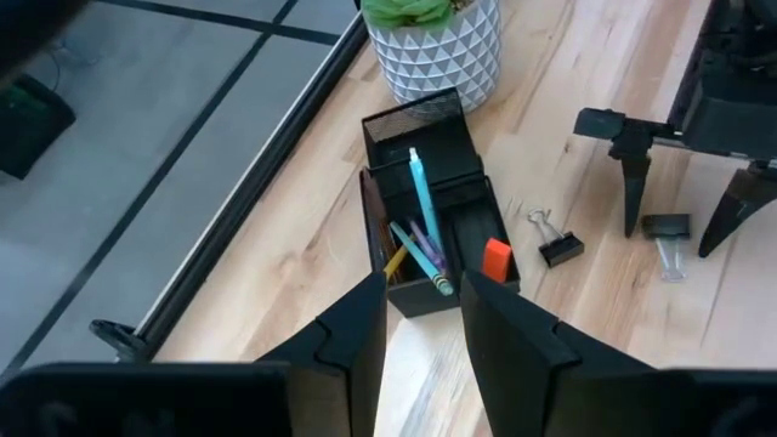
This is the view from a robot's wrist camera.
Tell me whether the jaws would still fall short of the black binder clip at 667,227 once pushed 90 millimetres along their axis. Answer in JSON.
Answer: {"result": true}
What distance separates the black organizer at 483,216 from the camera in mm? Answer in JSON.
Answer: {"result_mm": 376}
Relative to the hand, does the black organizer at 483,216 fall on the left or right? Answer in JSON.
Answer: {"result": "right"}
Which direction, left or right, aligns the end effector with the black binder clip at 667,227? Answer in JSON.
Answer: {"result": "right"}
